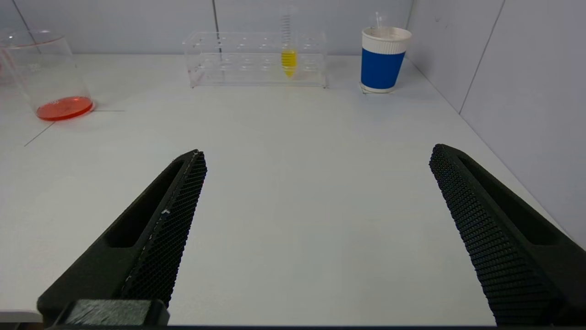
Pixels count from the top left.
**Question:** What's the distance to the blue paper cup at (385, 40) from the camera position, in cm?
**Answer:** 44.1

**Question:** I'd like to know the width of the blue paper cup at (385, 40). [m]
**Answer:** 0.062

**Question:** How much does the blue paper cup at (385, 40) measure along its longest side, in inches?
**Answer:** 4.3

